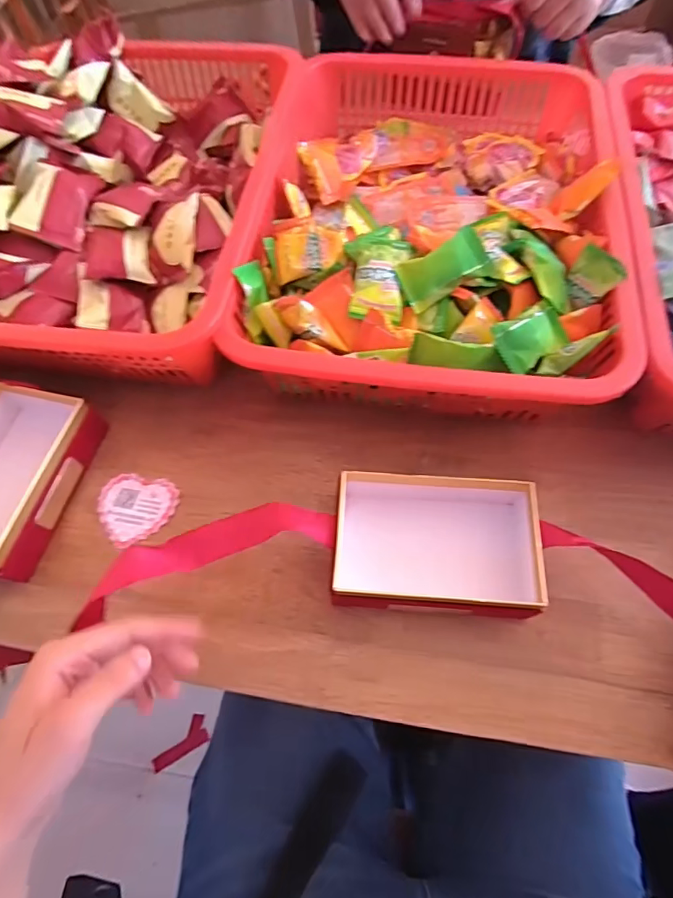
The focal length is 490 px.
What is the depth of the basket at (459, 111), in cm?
44.6
